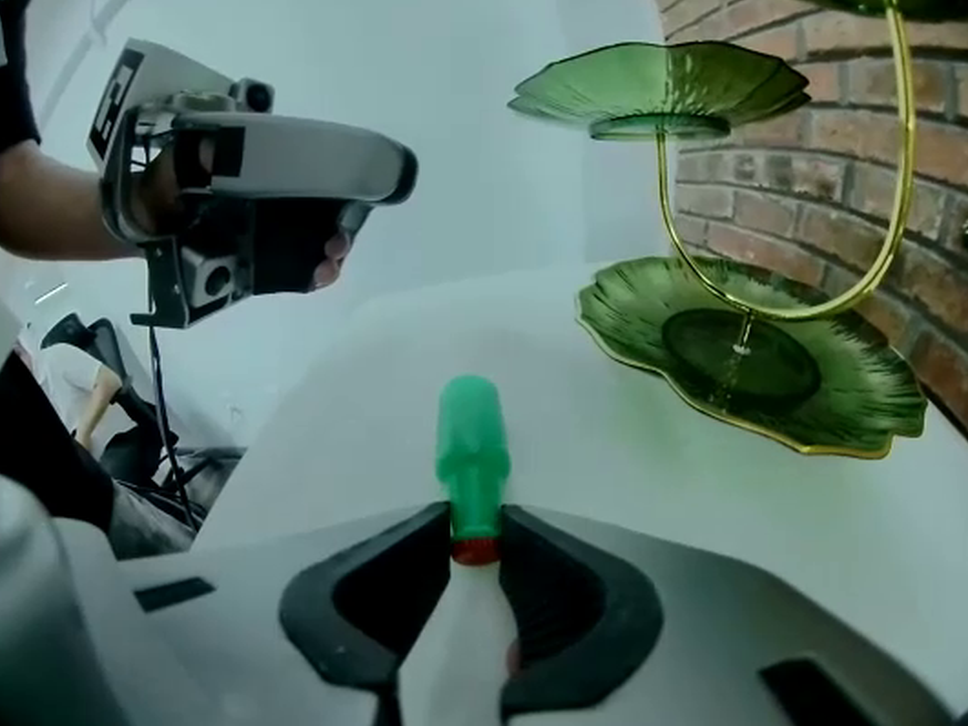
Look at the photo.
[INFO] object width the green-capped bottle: 34 mm.
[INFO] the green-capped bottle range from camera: 124 mm.
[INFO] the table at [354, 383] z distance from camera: 238 mm.
